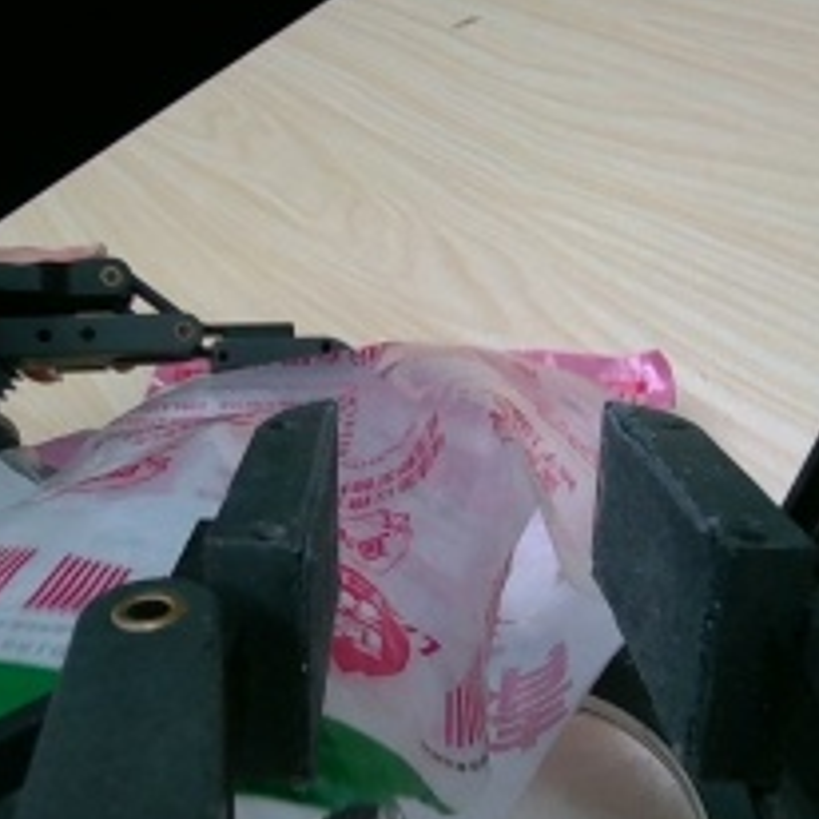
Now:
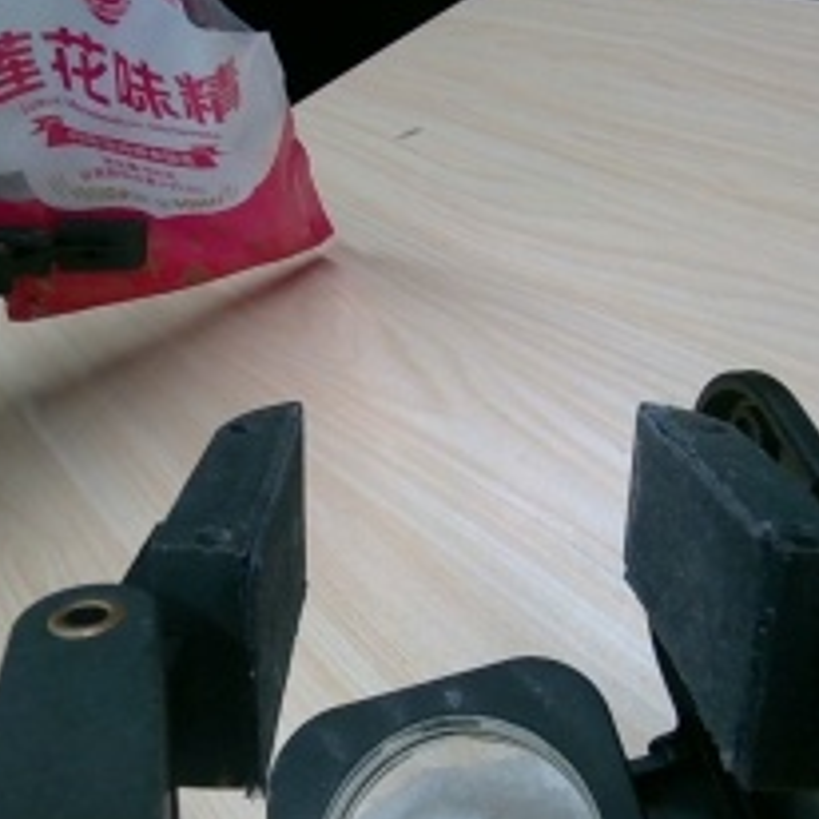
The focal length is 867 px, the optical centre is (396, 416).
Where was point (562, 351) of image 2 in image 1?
[635, 266]
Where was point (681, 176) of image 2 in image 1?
[773, 69]
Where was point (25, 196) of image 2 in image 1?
moved
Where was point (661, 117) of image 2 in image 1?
[750, 1]
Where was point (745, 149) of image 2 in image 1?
out of view
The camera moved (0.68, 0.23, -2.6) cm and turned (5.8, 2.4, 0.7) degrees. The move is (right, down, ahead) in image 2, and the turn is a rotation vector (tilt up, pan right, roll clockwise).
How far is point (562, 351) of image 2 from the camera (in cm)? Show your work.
Match in image 1: (635, 266)
Lens distortion: small
Without the rotation = (635, 266) rotated by (-5.8, -2.4, -0.7) degrees = (592, 354)
Parallax in x = 592 − 562 = 30 px
Pixels from centre = 592 − 396 = 196 px
Depth = (focal length × move right − pixels from centre × move ahead) ÷ parallax = (867 × 0.68 − 196 × (-2.6)) ÷ 30 = (589.56 − (-509.6)) ÷ 30 = 1099.16 ÷ 30 = 36.6 cm
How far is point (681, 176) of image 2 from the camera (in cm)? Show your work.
Match in image 1: (773, 69)
Lens distortion: small
Without the rotation = (773, 69) rotated by (-5.8, -2.4, -0.7) degrees = (715, 168)
Parallax in x = 715 − 681 = 34 px
Pixels from centre = 715 − 396 = 319 px
Depth = (focal length × move right − pixels from centre × move ahead) ÷ parallax = (867 × 0.68 − 319 × (-2.6)) ÷ 34 = (589.56 − (-829.4)) ÷ 34 = 1418.96 ÷ 34 = 41.7 cm
